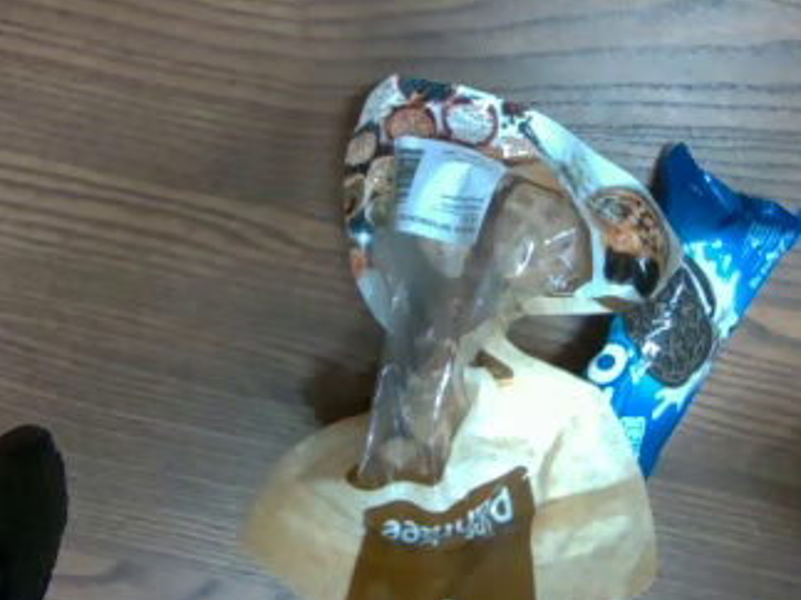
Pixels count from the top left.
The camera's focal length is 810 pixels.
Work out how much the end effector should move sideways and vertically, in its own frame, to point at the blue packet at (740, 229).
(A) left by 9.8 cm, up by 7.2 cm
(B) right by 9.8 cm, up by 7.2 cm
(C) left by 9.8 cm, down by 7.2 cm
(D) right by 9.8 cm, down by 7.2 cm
D
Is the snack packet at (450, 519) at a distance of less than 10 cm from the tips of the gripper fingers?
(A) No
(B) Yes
A
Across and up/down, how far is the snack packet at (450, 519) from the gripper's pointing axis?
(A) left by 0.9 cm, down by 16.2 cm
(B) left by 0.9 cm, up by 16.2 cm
A
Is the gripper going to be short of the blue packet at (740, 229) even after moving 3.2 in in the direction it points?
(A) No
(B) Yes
B
